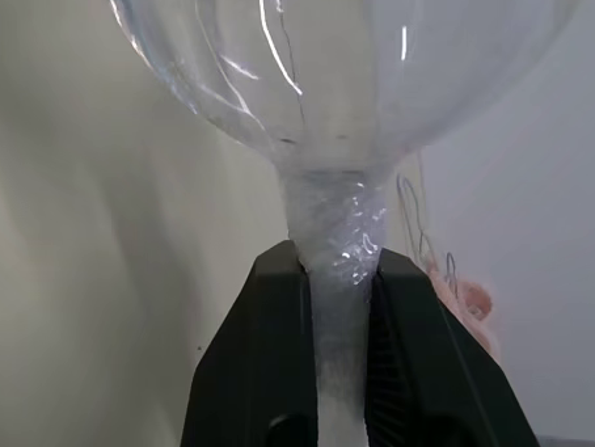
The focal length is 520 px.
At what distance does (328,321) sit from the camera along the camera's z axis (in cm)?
8.0

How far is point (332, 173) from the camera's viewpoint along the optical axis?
0.076 m

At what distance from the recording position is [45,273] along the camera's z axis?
9.0 cm

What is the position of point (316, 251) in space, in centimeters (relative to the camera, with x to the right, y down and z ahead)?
(0.3, 0.4, 7.8)

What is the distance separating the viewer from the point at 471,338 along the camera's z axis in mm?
70

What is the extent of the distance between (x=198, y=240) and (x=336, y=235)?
6.2 centimetres

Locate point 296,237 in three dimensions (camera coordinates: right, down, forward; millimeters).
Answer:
(0, 2, 78)

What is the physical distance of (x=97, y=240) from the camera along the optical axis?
0.101 m

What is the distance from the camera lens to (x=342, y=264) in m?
0.079

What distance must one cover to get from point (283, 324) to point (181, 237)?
0.064 metres

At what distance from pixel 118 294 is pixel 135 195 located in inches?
0.87

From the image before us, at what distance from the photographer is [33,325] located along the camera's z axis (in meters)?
0.087

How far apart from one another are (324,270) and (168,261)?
0.054 meters

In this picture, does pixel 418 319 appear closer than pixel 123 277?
Yes

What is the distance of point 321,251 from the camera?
78 mm

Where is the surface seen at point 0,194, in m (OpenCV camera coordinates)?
(-0.051, -0.005, 0.086)

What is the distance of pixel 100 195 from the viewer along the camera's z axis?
10.3 centimetres

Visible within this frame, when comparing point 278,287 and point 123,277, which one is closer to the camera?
point 278,287

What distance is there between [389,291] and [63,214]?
6.2cm

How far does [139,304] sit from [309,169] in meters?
0.054
